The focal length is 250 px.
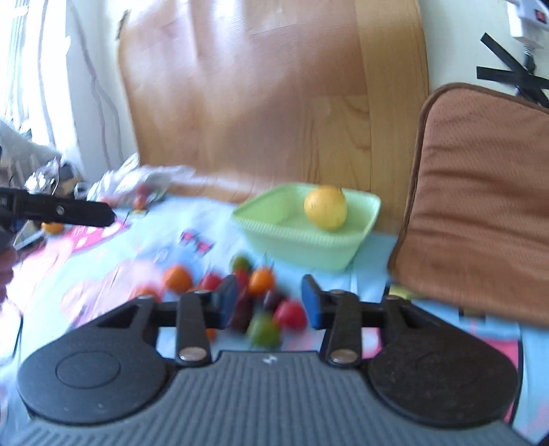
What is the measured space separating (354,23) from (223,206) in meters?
0.38

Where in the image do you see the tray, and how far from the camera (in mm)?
[299, 247], 269 mm

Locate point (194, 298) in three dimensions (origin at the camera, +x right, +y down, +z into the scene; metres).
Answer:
(-0.026, 0.028, 0.087)

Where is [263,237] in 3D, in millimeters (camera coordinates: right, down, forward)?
(-6, 20, 292)

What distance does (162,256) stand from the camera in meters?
0.34

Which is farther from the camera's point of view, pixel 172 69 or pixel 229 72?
pixel 172 69

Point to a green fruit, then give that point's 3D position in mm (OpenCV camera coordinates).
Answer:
(262, 329), at (-4, 87, 191)

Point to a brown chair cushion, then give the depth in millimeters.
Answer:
(480, 192), 256 millimeters

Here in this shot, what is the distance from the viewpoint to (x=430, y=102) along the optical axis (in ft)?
0.85

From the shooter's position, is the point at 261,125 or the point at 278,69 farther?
the point at 261,125

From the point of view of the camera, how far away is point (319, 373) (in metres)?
0.05

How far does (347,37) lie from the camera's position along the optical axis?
0.867 feet

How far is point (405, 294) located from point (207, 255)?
9.77 inches

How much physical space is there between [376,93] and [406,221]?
18.8cm

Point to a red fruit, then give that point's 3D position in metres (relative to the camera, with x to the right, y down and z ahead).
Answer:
(289, 314), at (0.018, 0.079, 0.205)

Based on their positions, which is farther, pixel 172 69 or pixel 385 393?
pixel 172 69

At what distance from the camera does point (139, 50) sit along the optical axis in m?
0.49

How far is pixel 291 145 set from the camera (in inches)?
16.50

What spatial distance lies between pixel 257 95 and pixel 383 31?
0.23 metres

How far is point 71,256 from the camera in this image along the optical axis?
356 mm

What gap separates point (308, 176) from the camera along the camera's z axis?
1.421ft
